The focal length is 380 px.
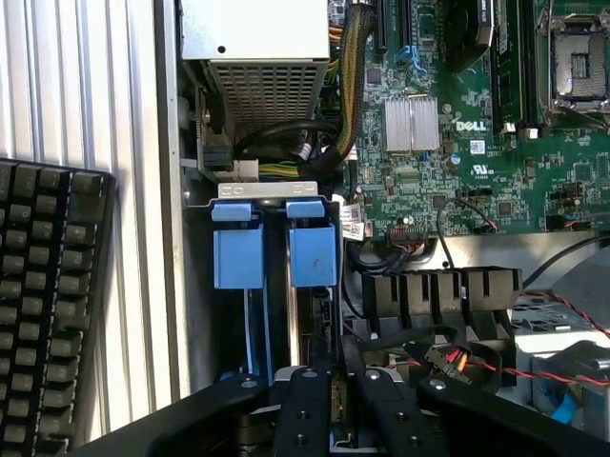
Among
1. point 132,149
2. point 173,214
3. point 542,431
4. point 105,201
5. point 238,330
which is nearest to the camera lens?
point 542,431

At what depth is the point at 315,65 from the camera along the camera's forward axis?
0.165 metres

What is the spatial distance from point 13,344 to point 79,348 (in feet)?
0.147

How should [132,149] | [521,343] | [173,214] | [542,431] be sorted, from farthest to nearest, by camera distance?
[132,149] → [521,343] → [173,214] → [542,431]

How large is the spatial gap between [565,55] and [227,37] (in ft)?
1.031

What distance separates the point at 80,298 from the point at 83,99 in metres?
0.168

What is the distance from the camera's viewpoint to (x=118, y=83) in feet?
1.049

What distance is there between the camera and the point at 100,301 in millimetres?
312

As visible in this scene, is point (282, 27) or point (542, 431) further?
point (282, 27)

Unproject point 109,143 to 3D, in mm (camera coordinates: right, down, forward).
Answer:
(-167, -77, 319)

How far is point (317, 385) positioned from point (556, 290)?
0.272m

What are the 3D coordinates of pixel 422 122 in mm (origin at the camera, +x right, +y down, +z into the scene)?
(96, -90, 303)

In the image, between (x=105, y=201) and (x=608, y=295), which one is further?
(x=105, y=201)

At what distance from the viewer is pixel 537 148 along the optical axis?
0.322 metres

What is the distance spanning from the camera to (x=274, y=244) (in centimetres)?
18.8

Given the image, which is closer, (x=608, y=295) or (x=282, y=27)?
(x=282, y=27)

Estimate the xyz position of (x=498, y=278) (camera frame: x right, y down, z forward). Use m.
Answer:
(0.126, 0.030, 0.242)

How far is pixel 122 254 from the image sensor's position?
12.63 inches

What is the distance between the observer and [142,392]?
32.6cm

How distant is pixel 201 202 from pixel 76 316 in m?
0.186

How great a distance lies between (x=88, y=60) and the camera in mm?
317

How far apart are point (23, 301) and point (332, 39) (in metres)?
0.302

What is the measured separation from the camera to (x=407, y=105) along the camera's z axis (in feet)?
0.996
